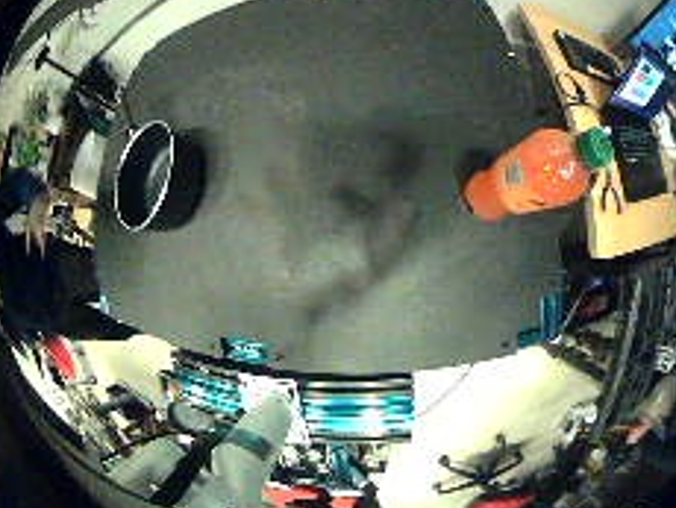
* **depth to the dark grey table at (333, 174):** 0.334 metres
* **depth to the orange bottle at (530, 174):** 0.137 metres
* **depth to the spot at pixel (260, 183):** 0.356 metres
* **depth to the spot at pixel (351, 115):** 0.326 metres
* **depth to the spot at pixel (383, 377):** 0.430 metres
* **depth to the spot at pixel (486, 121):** 0.281 metres
